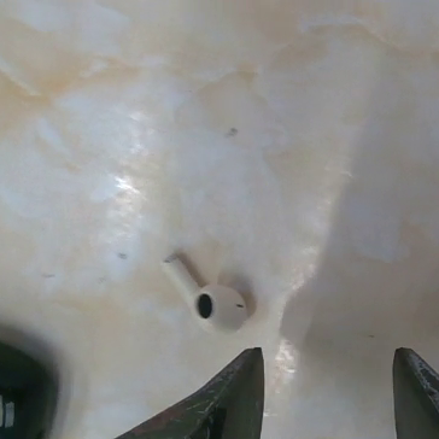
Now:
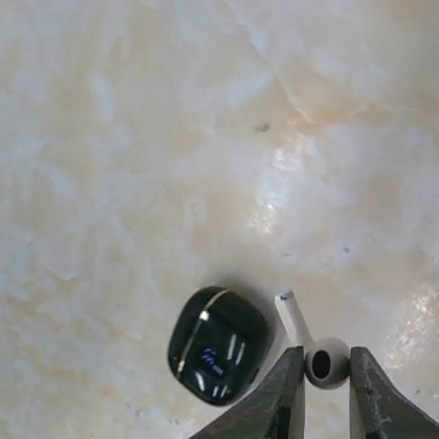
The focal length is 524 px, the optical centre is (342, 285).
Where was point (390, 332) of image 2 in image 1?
[200, 350]
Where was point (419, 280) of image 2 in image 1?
[219, 278]
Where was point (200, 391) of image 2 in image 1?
out of view
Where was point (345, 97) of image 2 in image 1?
[73, 54]
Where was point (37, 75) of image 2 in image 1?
out of view
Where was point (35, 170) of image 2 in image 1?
out of view
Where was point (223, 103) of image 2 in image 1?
out of view
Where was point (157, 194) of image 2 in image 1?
out of view
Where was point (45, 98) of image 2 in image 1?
out of view
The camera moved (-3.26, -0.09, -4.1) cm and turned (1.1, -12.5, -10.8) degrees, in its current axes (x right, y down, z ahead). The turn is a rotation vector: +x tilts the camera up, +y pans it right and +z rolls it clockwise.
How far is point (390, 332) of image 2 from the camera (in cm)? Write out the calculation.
In image 1: (200, 350)
Lens distortion: small
Corrected for the turn = (200, 350) rotated by (-1.1, 12.5, 10.8) degrees = (307, 341)
Parallax in x = 307 - 390 = -83 px
Pixels from centre = 307 - 342 = -35 px
Depth = (focal length × move right - pixels from centre × move ahead) / parallax = (524 × (-3.26) - (-35) × (-4.1)) / (-83) = (-1708.24 - 143.5) / (-83) = -1851.74 / (-83) = 22.3 cm
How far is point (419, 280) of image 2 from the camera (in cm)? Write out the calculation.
In image 1: (219, 278)
Lens distortion: small
Corrected for the turn = (219, 278) rotated by (-1.1, 12.5, 10.8) degrees = (337, 276)
Parallax in x = 337 - 419 = -82 px
Pixels from centre = 337 - 342 = -5 px
Depth = (focal length × move right - pixels from centre × move ahead) / parallax = (524 × (-3.26) - (-5) × (-4.1)) / (-82) = (-1708.24 - 20.5) / (-82) = -1728.74 / (-82) = 21.1 cm
